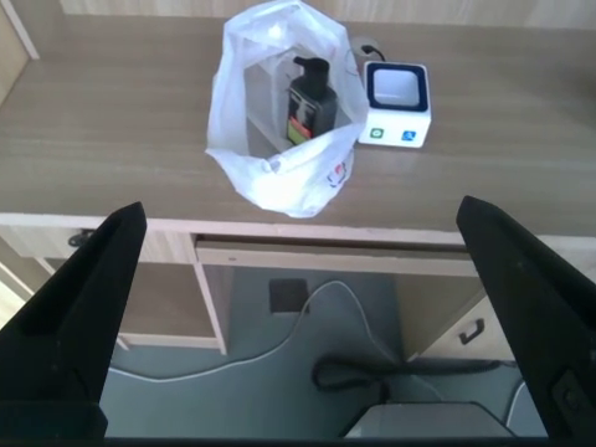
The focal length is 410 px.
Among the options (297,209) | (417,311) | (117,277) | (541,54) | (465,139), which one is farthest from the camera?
(417,311)

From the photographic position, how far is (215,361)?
109.3 centimetres

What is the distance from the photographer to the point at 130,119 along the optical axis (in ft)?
1.989

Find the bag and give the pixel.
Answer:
(281,148)

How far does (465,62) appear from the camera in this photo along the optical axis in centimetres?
74.6

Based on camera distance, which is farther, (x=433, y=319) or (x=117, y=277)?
(x=433, y=319)

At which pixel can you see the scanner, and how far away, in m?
(399,102), 0.585 m

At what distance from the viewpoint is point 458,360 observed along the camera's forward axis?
117.0 cm

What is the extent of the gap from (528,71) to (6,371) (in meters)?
0.856

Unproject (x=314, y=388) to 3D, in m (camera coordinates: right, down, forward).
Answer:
(0.041, 0.432, 1.078)

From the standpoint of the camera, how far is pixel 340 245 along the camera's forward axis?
60.9 cm

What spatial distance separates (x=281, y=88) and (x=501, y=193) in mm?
354

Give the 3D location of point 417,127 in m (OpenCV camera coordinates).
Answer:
(0.162, -0.131, 0.584)

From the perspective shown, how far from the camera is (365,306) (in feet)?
3.995

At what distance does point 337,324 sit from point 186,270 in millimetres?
451

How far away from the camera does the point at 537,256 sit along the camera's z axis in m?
0.101

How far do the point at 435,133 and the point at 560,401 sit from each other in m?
0.593

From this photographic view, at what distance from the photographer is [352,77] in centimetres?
57.6
